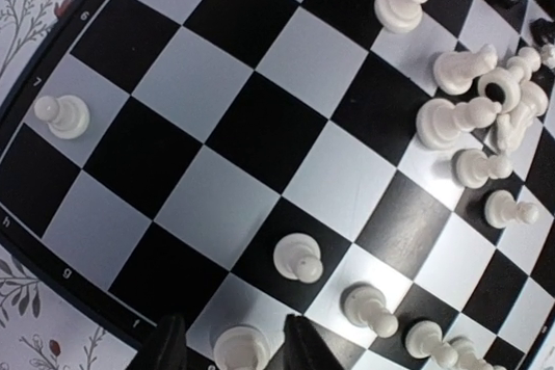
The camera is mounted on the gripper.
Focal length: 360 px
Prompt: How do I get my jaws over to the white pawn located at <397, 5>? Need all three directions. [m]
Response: 0.061 metres right, 0.086 metres up and 0.067 metres forward

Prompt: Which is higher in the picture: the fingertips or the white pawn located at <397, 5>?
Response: the white pawn located at <397, 5>

